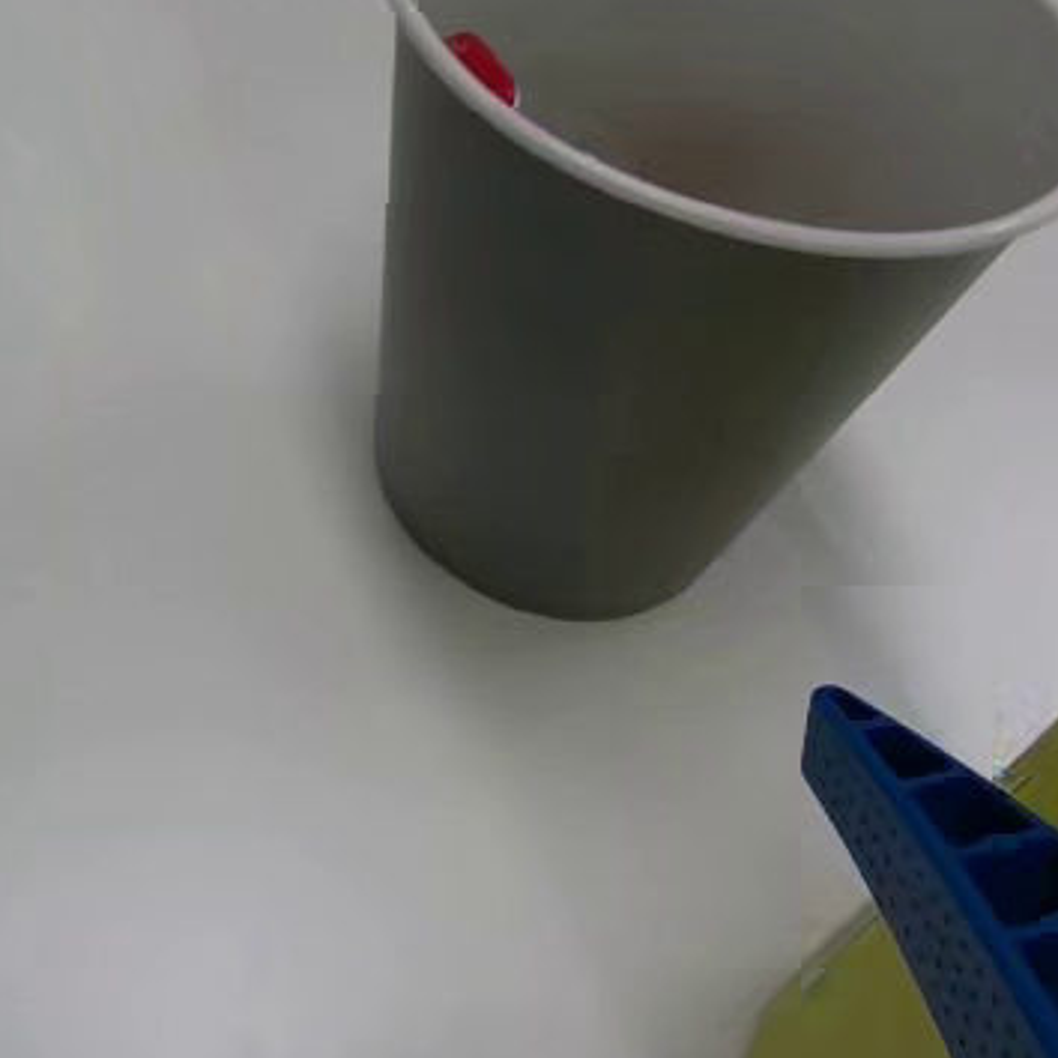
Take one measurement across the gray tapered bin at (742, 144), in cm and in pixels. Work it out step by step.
Actual size ~ 17.5 cm
Opposite edges: (390, 217), (1030, 229)
Size in the image = sqrt((1030 - 390)**2 + (229 - 217)**2) = 640 px
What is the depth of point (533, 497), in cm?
38.9
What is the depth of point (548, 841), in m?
0.406
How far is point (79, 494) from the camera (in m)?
0.467
